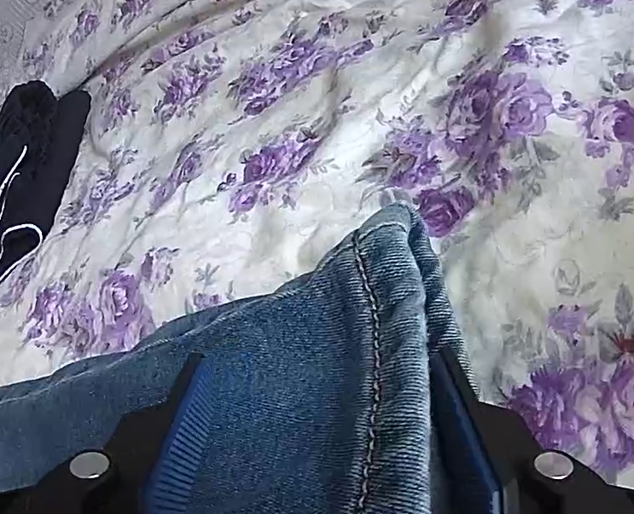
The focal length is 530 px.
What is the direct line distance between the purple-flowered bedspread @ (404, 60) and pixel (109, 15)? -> Around 0.333 m.
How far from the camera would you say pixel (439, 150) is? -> Looks like 0.161 m.
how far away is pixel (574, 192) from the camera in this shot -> The camera is 0.120 m from pixel (574, 192).
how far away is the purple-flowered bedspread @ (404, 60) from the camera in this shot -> 0.207 m.
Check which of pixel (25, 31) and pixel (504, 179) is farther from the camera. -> It would be pixel (25, 31).
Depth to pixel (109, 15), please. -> Depth: 0.413 m.
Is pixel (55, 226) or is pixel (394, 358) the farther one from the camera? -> My answer is pixel (55, 226).
